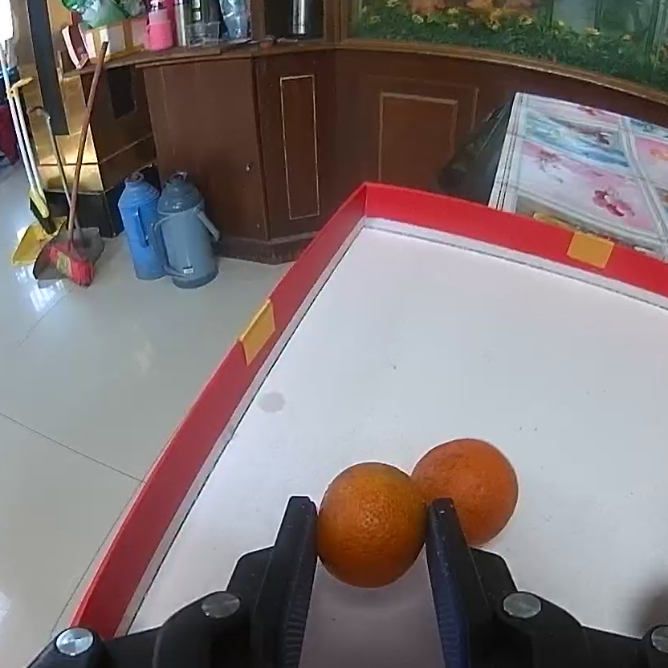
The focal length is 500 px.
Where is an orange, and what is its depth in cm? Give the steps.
Location: (374, 507)
Opposite edges: (364, 586), (378, 462)
Apparent size = sqrt((378 - 364)^2 + (586 - 462)^2) = 125 px
Physical size: about 3.0 cm
Distance from the camera = focal length * physical size / apparent size = 500 * 3.0 / 125 = 12.0 cm
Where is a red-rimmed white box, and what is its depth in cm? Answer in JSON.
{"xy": [641, 395], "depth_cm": 20.4}
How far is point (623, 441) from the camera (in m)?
0.185
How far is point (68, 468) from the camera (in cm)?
104.6
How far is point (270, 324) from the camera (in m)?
0.192
